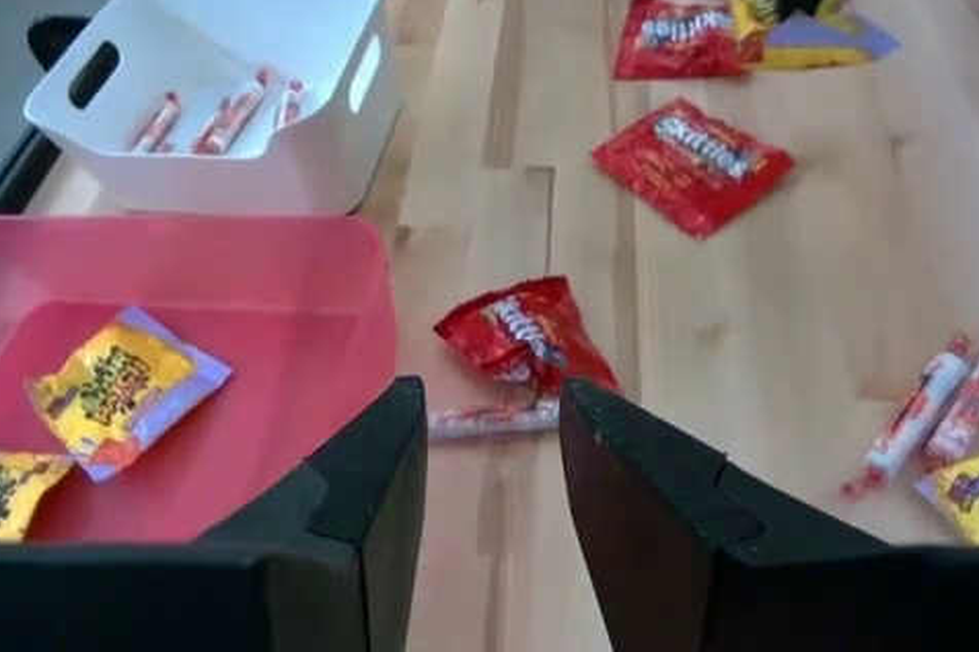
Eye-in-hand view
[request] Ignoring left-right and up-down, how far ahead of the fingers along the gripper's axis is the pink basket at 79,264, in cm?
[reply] About 25.0 cm along the axis.
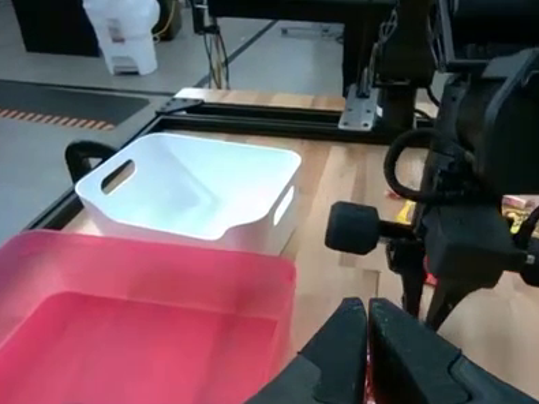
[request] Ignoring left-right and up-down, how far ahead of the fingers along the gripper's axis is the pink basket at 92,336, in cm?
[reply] About 23.1 cm along the axis.
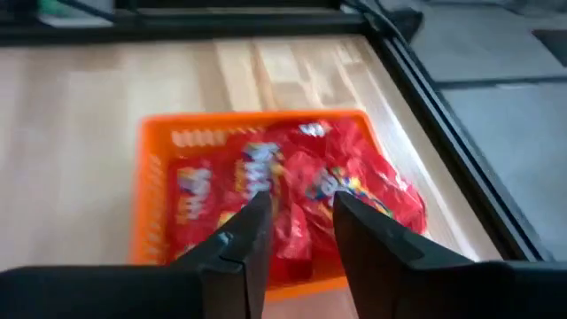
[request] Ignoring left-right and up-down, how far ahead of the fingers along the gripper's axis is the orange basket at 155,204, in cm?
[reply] About 4.4 cm along the axis.
